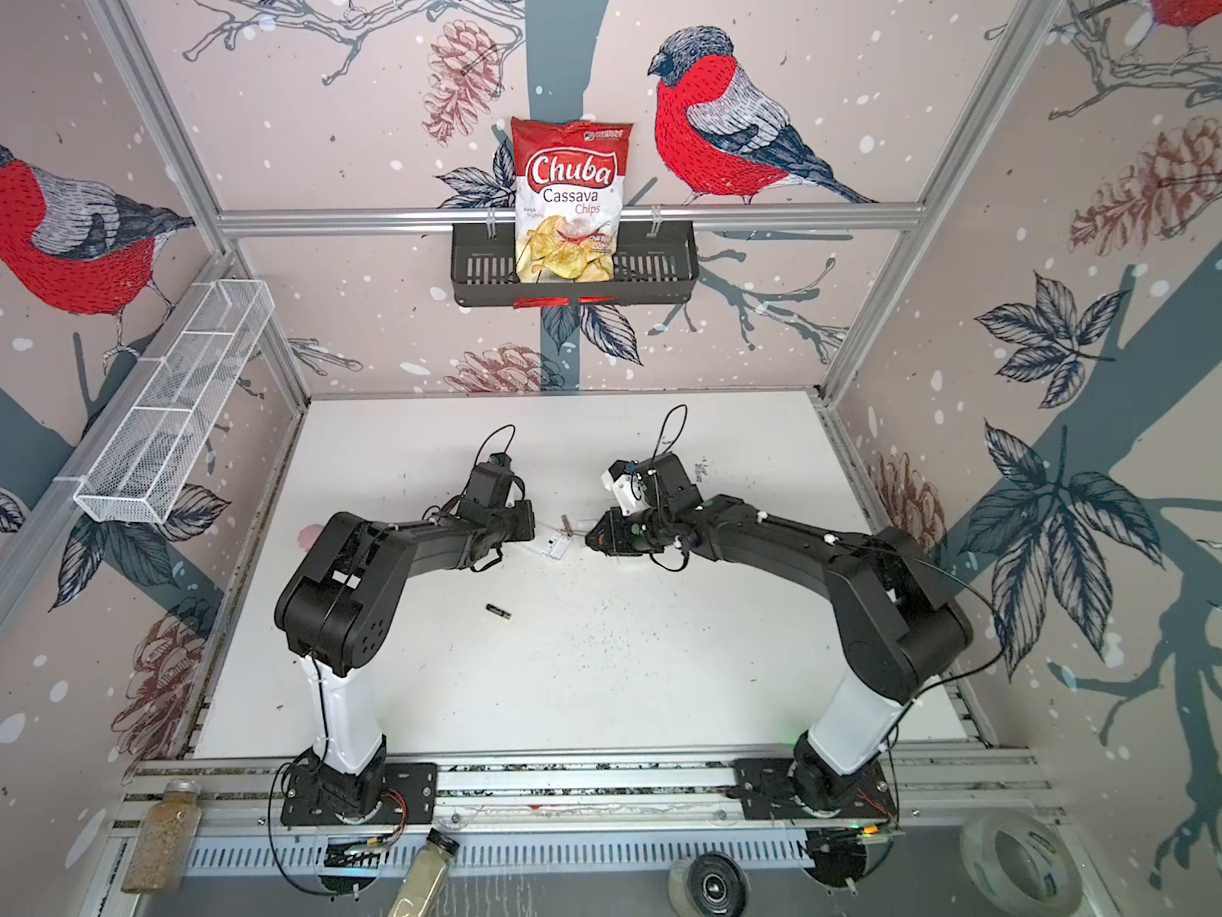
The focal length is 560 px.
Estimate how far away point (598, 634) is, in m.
0.894
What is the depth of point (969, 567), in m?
0.877
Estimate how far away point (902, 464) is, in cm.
102.8
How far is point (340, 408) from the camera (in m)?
1.255
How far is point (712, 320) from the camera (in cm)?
114.9
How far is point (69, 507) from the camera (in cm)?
62.8
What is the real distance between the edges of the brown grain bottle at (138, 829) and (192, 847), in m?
0.067
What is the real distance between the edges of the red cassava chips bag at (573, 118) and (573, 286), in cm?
24.2
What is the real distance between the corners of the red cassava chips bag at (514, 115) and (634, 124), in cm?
18.4
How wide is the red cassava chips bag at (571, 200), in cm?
17.2
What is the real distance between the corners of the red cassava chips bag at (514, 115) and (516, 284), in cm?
24.4
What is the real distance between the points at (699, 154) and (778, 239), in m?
0.230
